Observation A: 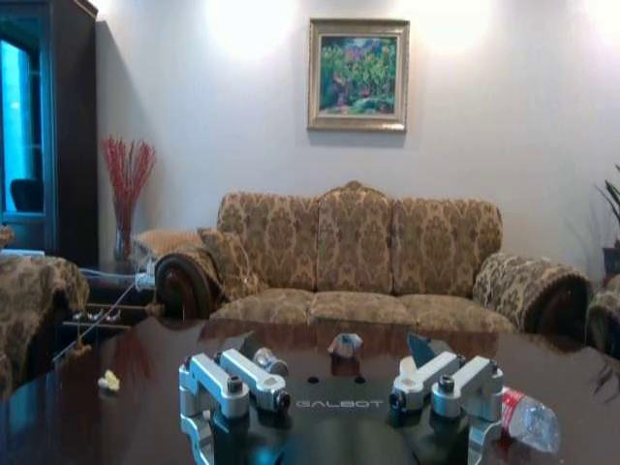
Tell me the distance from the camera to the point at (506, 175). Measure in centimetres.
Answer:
The camera is 241 centimetres from the point at (506, 175).
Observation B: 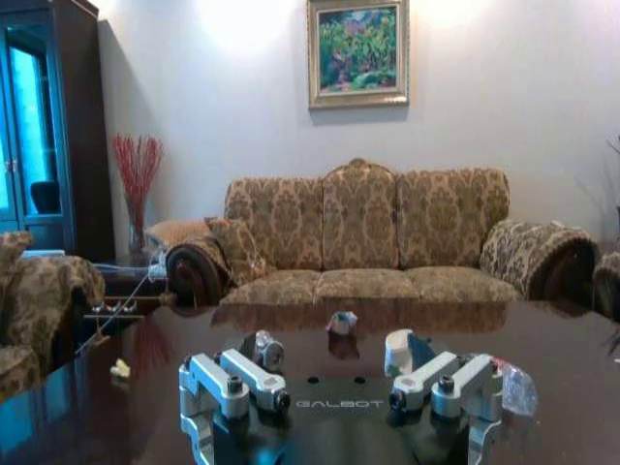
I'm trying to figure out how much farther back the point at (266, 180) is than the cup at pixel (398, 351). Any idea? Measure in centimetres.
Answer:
That's about 166 centimetres.
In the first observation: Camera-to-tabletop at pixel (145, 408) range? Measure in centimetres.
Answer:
It's 67 centimetres away.
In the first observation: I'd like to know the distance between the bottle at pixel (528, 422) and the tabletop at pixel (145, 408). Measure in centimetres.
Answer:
Roughly 77 centimetres.
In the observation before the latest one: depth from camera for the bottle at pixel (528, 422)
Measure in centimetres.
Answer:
59 centimetres or so.
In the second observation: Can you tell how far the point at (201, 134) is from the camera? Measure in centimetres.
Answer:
That's 261 centimetres.
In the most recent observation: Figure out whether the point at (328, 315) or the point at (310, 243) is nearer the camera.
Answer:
Looks like the point at (328, 315).
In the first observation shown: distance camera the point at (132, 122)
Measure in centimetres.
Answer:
That's 261 centimetres.
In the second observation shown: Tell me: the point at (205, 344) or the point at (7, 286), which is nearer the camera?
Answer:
The point at (205, 344), I think.
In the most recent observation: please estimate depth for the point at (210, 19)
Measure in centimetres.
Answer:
I'd estimate 255 centimetres.
